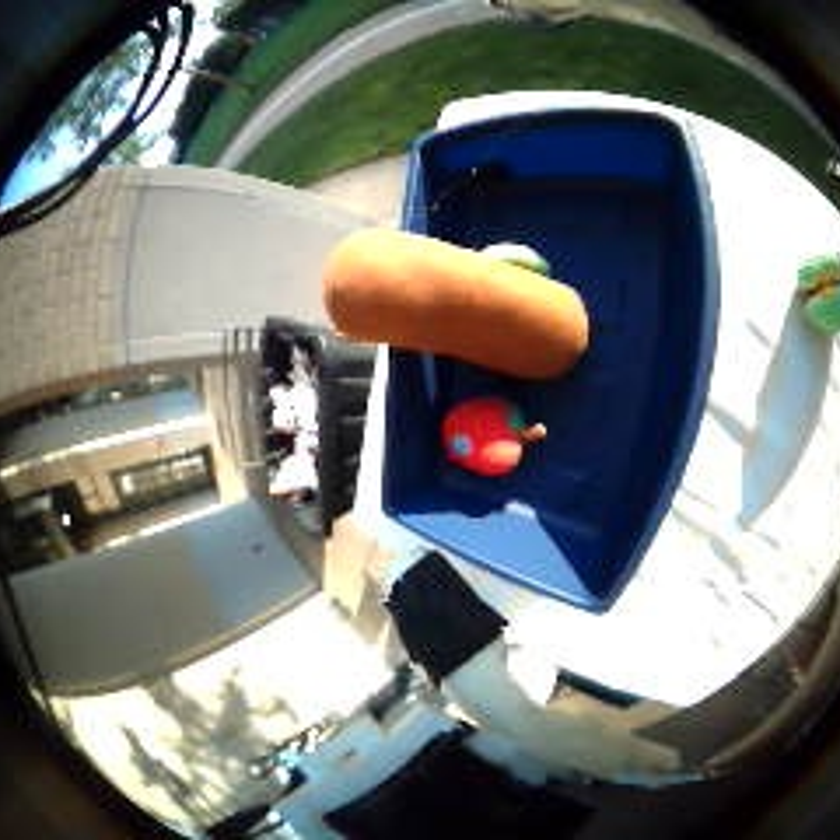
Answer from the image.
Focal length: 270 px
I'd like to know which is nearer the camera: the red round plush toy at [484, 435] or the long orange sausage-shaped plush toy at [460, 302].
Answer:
the long orange sausage-shaped plush toy
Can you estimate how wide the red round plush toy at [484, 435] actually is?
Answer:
7.9 centimeters
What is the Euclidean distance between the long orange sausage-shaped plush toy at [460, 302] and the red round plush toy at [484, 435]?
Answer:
11.6 centimeters
